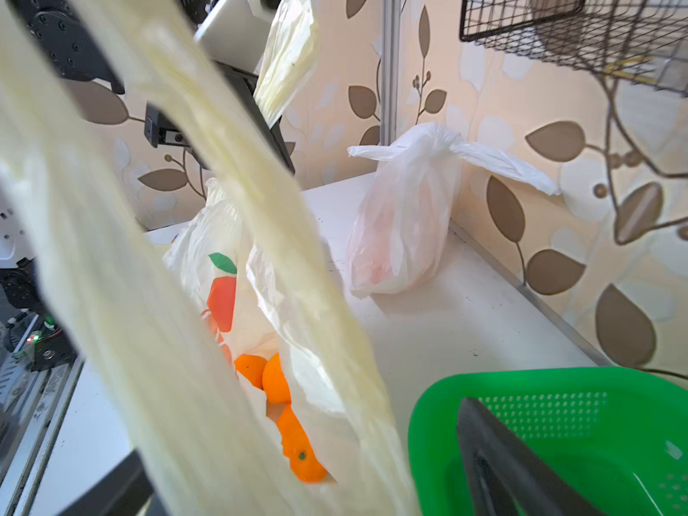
Query: Is the basket at pixel (631, 437) located at a straight-line distance greater than 830 mm from the gripper's fingertips? Return a boolean.
Result: false
Query: Is the white bag at pixel (398, 231) to the left or right of the basket at pixel (631, 437) in the image?
Result: left
Query: To reach the basket at pixel (631, 437), which vertical direction in the picture must the white bag at pixel (398, 231) travel?
Result: down
